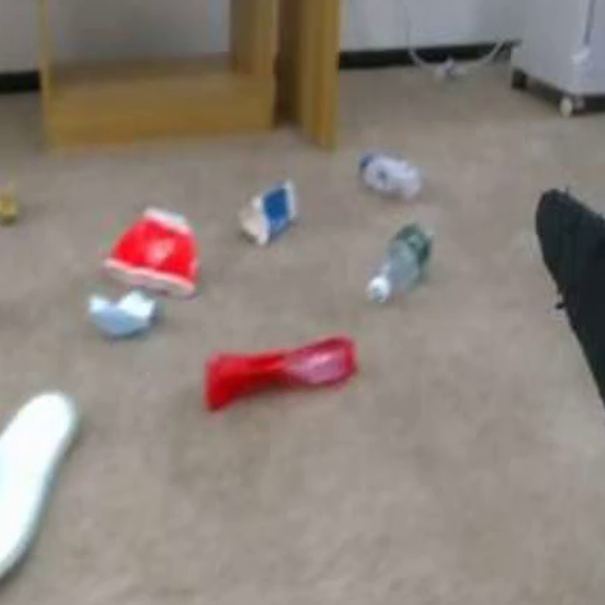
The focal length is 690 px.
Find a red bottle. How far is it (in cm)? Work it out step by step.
Location: (323, 364)
Endpoints: (206, 385), (355, 352)
Size in pixels = √((355 - 206)² + (385 - 352)²) = 153 px
True size ≈ 21.1 cm
Distance = focal length × true size / size in pixels = 690 × 21.1 / 153 = 95.2 cm
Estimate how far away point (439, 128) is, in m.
1.81
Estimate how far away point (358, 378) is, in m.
0.94
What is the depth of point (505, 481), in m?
0.79
